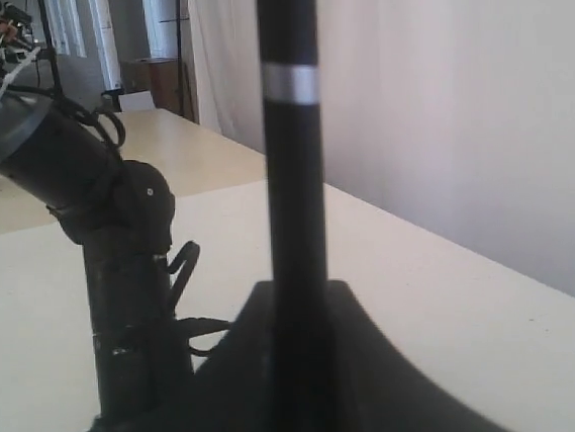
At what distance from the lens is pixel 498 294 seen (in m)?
0.602

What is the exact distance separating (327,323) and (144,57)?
3147mm

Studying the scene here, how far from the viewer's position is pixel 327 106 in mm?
1198

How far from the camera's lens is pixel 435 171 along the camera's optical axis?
0.894 meters

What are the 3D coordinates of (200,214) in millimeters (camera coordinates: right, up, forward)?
(-160, 2, 918)

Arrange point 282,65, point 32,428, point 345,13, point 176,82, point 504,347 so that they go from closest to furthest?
point 282,65 → point 32,428 → point 504,347 → point 345,13 → point 176,82

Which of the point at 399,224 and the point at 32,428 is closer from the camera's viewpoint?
the point at 32,428

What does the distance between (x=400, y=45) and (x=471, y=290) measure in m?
0.497

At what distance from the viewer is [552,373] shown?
1.539 feet

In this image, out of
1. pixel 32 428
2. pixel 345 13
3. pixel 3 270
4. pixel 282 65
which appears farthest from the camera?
pixel 345 13

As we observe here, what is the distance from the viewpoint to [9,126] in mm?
302

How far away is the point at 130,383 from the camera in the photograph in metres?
0.323

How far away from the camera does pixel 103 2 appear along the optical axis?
293.1cm

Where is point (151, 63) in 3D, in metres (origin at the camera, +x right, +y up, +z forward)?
(-0.738, 0.826, 2.667)

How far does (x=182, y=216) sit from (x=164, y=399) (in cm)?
61.6

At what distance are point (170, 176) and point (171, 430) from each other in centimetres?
116.1

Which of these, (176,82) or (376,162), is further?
(176,82)

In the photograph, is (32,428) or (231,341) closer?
(231,341)

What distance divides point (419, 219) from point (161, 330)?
2.362 ft

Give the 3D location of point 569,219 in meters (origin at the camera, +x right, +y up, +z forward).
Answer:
(0.378, -0.004, 0.672)

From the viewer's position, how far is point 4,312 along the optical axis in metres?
0.641

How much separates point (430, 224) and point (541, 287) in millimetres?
336

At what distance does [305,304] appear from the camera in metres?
0.090
